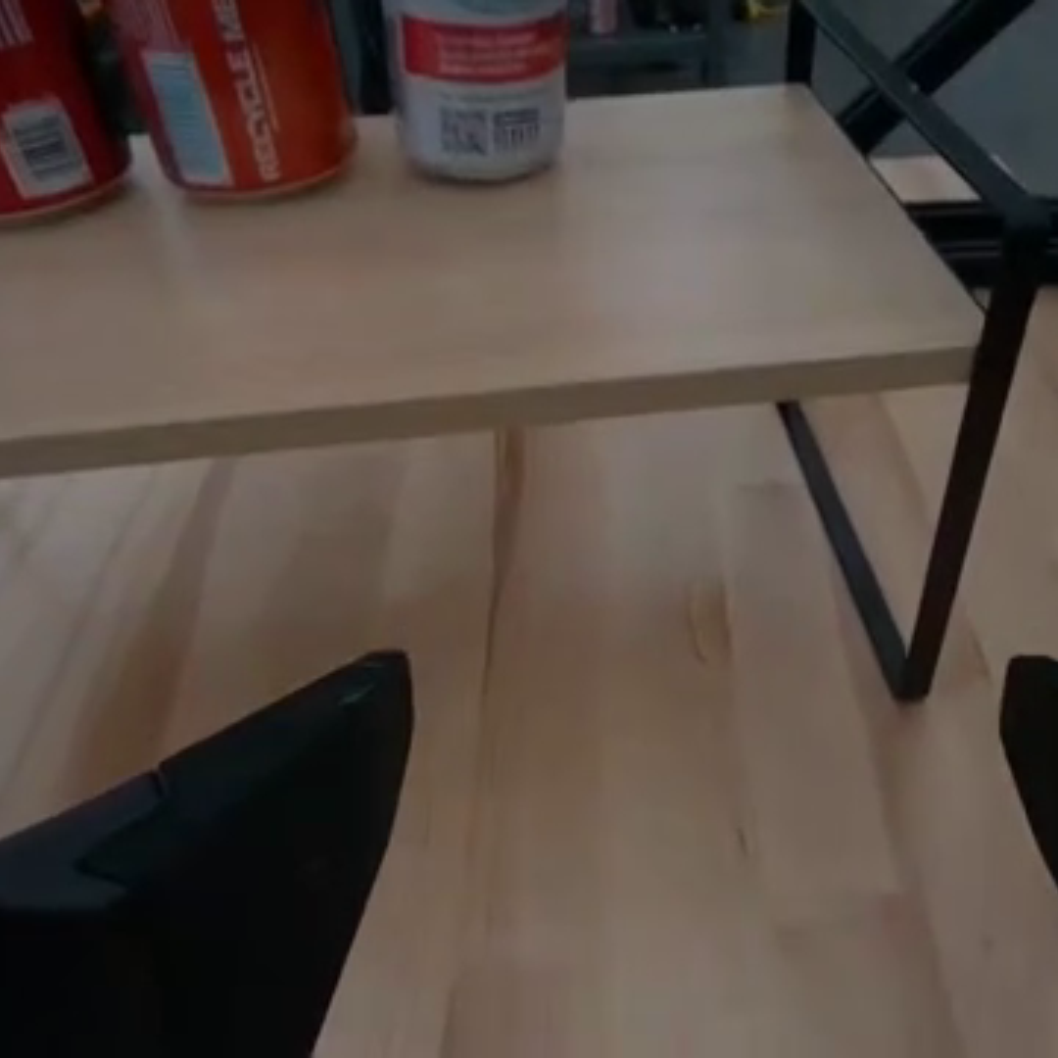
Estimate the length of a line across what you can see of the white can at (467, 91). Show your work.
Physical size ≈ 5.5 cm
Endpoints: (395, 91), (565, 91)
Size in pixels = 565 − 395 = 170 px
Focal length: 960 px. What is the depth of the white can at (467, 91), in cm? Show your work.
Distance = focal length × physical size ÷ size in pixels = 960 × 5.5 ÷ 170 = 31.1 cm
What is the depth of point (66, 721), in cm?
34.0
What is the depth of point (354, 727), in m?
0.088
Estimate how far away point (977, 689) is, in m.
0.340
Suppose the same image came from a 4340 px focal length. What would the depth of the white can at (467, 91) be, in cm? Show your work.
Distance = focal length × physical size ÷ size in pixels = 4340 × 5.5 ÷ 170 = 140.4 cm
